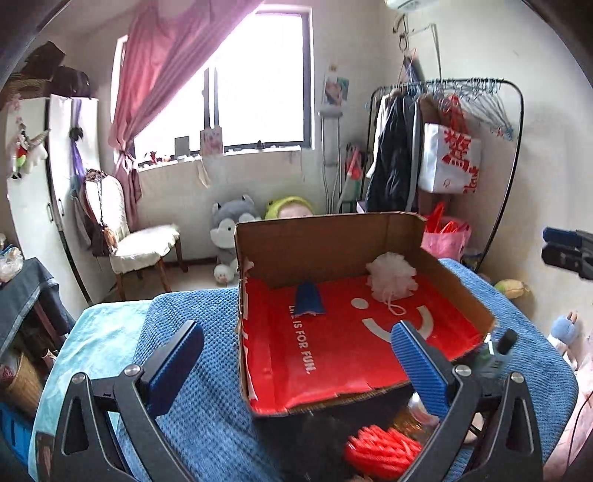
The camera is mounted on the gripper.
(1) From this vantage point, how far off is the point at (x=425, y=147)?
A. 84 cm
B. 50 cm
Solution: A. 84 cm
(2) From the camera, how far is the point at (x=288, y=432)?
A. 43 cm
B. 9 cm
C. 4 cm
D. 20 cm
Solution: D. 20 cm
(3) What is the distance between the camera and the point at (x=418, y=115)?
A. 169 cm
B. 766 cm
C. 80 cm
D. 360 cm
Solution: C. 80 cm
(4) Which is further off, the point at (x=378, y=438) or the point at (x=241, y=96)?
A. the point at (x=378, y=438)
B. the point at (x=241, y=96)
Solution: B. the point at (x=241, y=96)
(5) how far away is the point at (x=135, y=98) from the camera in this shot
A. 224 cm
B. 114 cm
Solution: B. 114 cm
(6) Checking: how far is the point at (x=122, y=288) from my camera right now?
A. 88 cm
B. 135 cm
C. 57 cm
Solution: B. 135 cm
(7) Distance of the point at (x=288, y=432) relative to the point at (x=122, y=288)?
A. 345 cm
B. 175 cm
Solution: B. 175 cm
